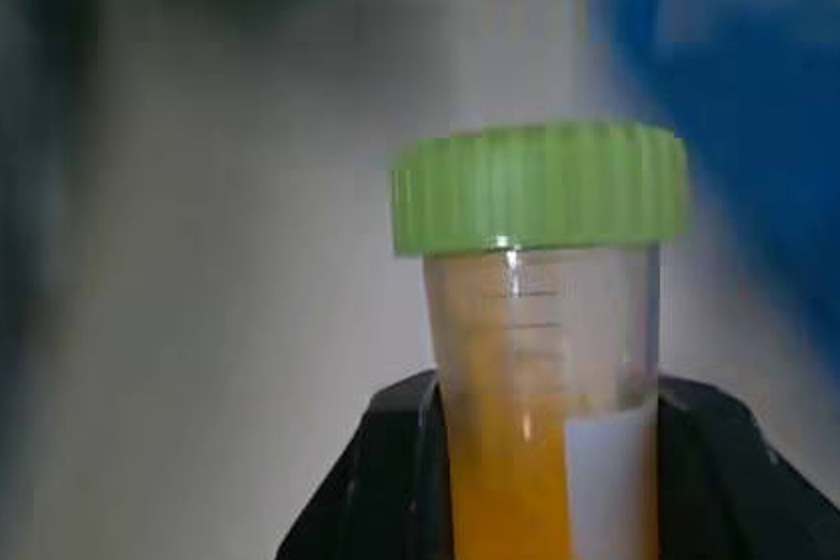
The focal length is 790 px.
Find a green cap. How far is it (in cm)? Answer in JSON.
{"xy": [541, 185], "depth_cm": 7.5}
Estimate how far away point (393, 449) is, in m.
0.079
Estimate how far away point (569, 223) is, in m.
0.076
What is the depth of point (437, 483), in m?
0.079
